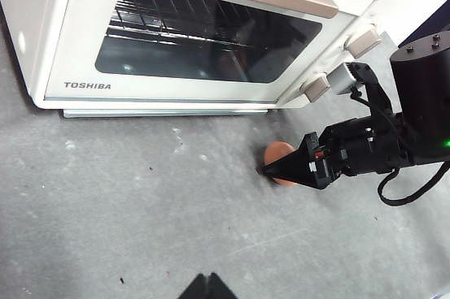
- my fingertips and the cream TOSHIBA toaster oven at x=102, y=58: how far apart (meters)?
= 0.24
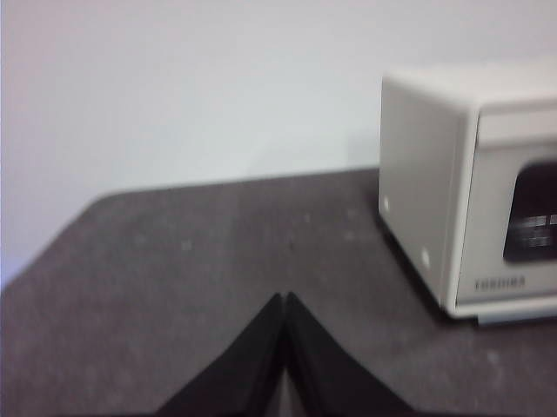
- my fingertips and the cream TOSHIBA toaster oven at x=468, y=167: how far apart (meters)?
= 0.20
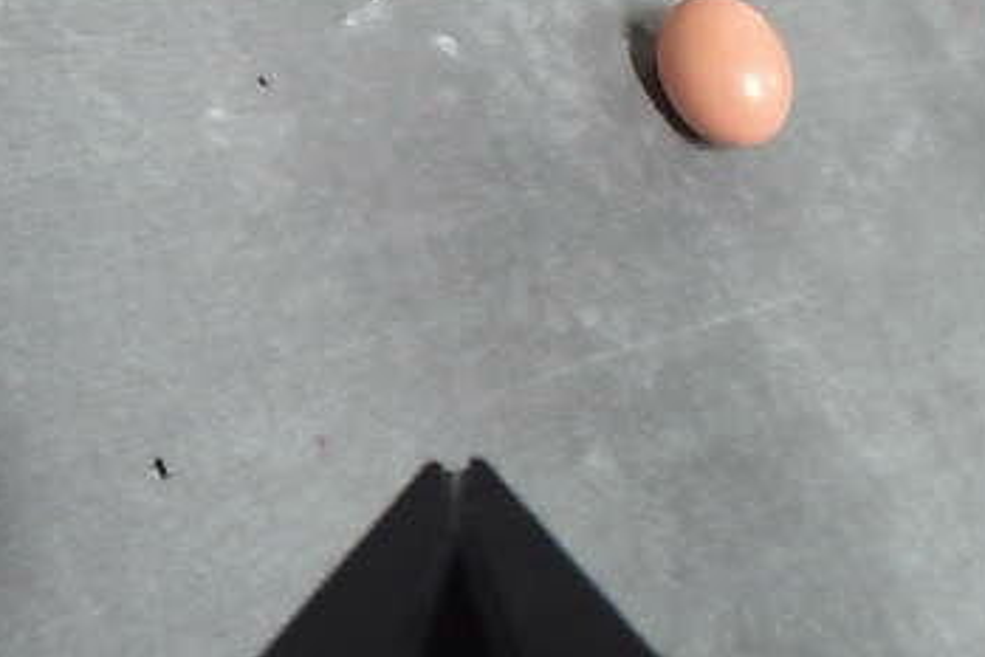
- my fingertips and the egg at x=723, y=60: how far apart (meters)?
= 0.34
